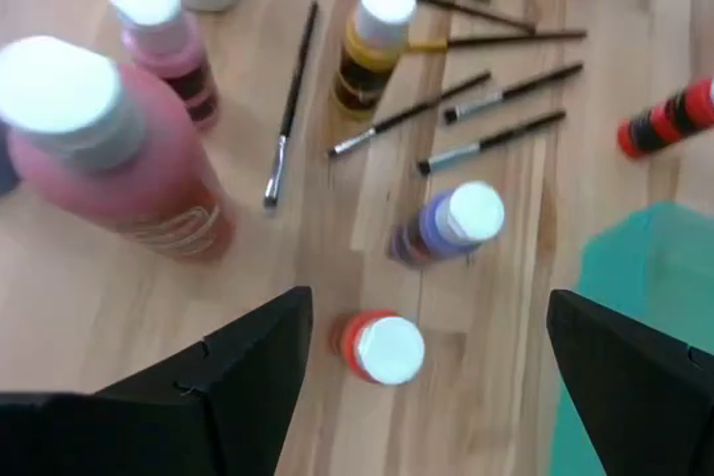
[request] Horizontally, relative to the teal bin seen at (710,283), is the small purple paint bottle seen at (458,222) left or right in the picture?
[reply] left
[request] Relative to the pink bottle seen at (107,152), is the gripper on the left side?
[reply] no
[request] Does the pink bottle seen at (107,152) have to move farther from or closer to the camera to get to the small purple paint bottle seen at (458,222)?
[reply] farther
[request] For moving the pink bottle seen at (107,152) to the teal bin seen at (710,283), state the direction in the image: up or down.
[reply] down
[request] Picture the gripper moving 440 mm forward the way it points: would its fingertips end up past the teal bin seen at (710,283)?
[reply] yes
